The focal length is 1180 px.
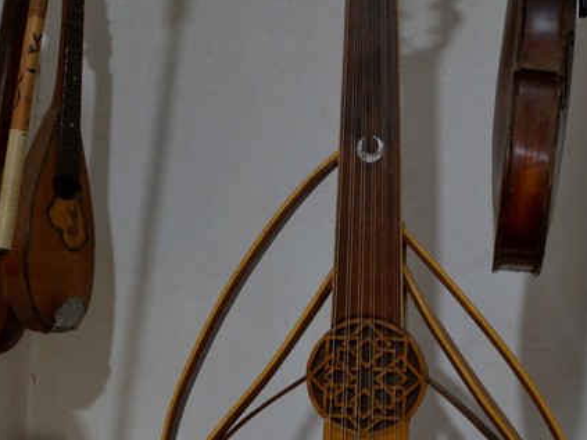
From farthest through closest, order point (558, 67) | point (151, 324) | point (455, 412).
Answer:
1. point (151, 324)
2. point (455, 412)
3. point (558, 67)

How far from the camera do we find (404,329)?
132 cm

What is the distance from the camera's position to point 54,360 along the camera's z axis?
7.09 feet

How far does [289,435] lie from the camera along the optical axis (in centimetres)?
184

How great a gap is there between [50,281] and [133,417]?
0.41 m

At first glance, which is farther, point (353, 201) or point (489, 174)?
point (489, 174)

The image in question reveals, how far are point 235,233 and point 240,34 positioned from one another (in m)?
0.33

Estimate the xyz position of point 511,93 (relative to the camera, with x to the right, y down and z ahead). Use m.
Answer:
(0.22, -0.13, 1.23)

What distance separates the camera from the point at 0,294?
1.73 metres

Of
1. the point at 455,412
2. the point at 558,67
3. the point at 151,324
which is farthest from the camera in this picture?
the point at 151,324

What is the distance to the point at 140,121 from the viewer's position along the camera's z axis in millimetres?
2065

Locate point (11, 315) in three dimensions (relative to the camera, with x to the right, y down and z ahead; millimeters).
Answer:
(-430, 146, 1775)

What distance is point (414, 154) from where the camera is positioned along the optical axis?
1.75m

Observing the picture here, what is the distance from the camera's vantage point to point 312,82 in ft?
6.11

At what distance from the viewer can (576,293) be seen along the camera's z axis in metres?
1.61

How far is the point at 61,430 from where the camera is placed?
214 centimetres

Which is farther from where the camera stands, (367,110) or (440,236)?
(440,236)

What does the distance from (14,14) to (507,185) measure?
34.7 inches

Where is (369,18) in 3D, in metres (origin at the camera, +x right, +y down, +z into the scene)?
(0.08, -0.23, 1.38)

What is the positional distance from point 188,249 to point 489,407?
0.83 m

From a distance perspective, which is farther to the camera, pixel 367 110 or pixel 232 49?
pixel 232 49

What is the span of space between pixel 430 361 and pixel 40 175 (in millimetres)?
622

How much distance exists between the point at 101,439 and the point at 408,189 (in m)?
0.74
